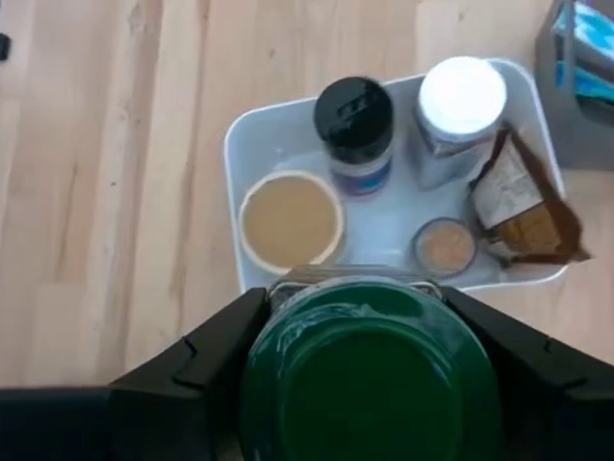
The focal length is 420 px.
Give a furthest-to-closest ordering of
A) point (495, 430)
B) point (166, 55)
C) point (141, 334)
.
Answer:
point (166, 55) > point (141, 334) > point (495, 430)

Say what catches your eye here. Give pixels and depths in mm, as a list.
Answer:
- bin (250, 135): 288 mm

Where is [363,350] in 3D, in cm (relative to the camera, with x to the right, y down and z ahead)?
(0.9, 2.0, 6.8)

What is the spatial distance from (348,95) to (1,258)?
0.355m

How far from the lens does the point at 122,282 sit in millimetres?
356

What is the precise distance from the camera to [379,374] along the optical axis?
67mm

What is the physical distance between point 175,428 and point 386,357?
0.035 m

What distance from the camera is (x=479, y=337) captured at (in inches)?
3.07

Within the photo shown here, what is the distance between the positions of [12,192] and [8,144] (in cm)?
5.0

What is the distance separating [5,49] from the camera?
41.6 centimetres

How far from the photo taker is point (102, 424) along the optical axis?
0.035 m

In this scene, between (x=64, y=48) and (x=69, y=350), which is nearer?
(x=69, y=350)

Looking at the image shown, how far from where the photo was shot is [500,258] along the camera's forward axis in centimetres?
27.1

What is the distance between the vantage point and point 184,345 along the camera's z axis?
72mm

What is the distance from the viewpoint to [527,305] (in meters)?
0.300

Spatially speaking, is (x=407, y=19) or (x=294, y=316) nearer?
(x=294, y=316)

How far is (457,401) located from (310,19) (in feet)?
1.216

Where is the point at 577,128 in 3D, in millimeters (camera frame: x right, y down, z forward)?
(172, -65, 261)
